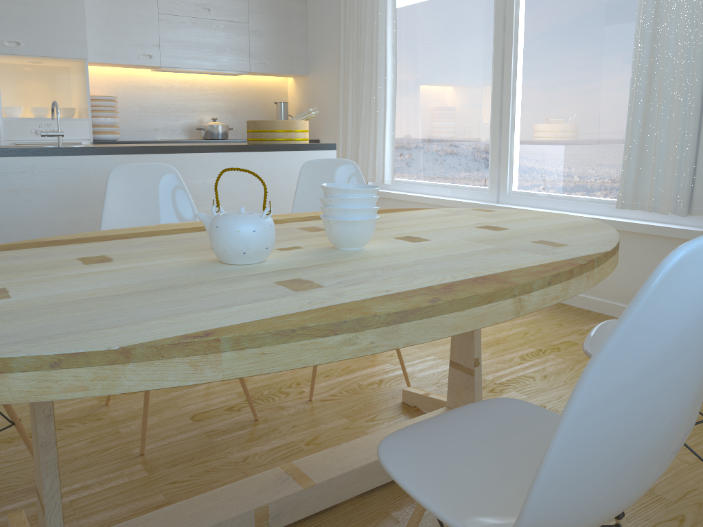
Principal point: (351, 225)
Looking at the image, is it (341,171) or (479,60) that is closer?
(341,171)

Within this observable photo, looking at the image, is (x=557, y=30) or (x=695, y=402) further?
(x=557, y=30)

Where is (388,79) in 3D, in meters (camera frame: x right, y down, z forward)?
(0.28, -1.13, 4.69)

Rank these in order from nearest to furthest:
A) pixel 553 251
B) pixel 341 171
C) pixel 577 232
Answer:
1. pixel 553 251
2. pixel 577 232
3. pixel 341 171

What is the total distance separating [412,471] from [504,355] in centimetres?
192

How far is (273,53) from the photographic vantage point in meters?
5.53

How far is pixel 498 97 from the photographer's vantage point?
13.1 ft

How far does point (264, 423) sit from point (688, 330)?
5.53ft

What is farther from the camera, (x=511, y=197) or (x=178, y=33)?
(x=178, y=33)

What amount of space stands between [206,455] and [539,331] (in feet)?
6.14

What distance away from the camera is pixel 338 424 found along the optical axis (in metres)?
2.14

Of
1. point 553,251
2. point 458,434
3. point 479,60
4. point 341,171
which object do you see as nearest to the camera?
point 458,434

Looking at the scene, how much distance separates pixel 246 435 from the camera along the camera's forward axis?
206cm

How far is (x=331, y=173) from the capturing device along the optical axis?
8.97 ft

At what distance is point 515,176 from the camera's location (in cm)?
398

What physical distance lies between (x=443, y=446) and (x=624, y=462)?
37 centimetres

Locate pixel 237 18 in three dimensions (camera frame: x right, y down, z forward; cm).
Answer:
(-99, -180, 529)

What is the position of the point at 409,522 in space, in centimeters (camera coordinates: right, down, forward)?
(10, 52, 106)

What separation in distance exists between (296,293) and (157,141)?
409 centimetres

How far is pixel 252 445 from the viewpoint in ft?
6.54

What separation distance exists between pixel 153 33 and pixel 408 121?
2.17 meters

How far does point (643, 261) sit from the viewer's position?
3.22m

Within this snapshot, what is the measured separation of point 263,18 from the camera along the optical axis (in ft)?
17.8
